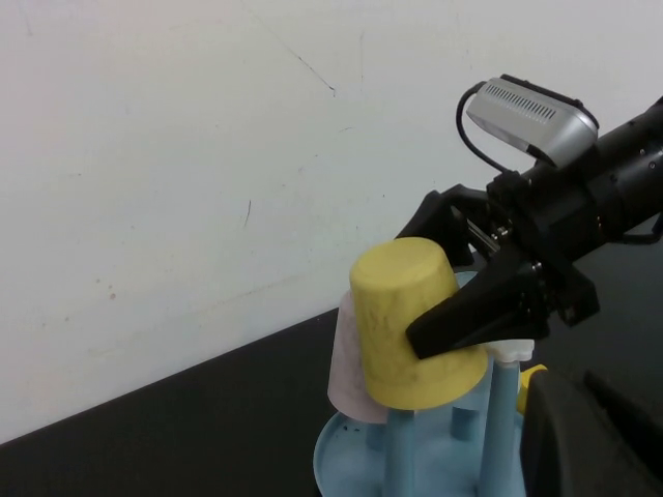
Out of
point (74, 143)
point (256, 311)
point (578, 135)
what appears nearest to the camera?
point (578, 135)

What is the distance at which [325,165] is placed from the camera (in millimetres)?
664

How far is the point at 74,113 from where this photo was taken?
0.50 meters

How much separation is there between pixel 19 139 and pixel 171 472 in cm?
28.2

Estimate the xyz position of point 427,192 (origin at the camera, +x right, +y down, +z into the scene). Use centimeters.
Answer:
(12.7, -8.0, 77.5)

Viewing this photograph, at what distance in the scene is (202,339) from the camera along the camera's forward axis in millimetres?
639

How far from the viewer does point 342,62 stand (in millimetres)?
630

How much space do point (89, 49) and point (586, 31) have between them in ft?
2.12

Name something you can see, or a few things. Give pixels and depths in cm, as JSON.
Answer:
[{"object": "peg", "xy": [399, 460], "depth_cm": 42.7}, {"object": "pale pink cup", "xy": [342, 362], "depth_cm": 43.5}]

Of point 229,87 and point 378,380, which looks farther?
point 229,87

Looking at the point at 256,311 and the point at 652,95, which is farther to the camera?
the point at 652,95

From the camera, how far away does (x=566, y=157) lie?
1.022 ft

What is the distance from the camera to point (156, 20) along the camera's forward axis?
20.36 inches

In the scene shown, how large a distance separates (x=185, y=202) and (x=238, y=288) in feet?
0.38

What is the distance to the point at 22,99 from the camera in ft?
1.54

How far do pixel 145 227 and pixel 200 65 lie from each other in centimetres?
15.0

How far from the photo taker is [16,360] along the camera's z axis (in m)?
0.52

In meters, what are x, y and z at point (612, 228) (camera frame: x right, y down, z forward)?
(0.151, -0.015, 0.332)
